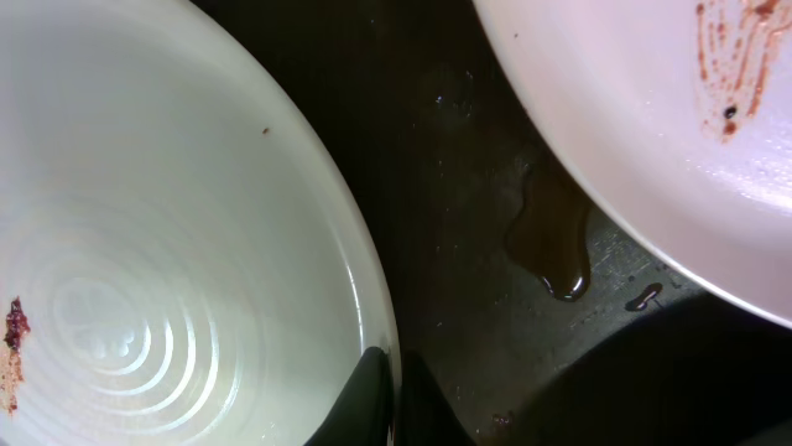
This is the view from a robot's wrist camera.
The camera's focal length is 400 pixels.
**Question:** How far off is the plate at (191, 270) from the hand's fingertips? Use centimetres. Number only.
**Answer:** 6.2

